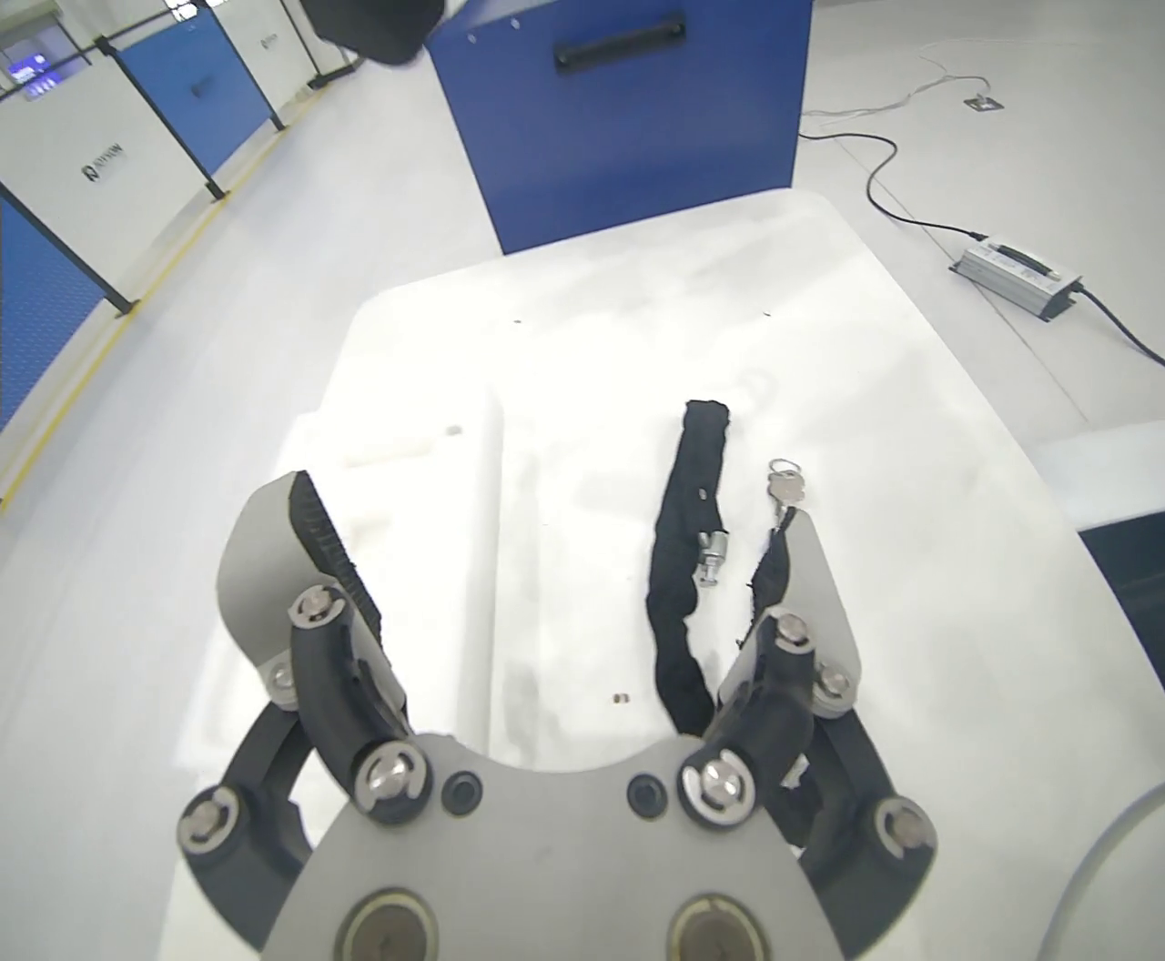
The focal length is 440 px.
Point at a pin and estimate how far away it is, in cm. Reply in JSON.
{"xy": [716, 550], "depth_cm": 27.8}
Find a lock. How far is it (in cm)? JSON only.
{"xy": [679, 546], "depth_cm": 27.8}
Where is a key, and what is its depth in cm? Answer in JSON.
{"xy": [783, 487], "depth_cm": 30.2}
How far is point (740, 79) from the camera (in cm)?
45.5
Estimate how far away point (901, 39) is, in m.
2.013
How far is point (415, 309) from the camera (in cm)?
55.5
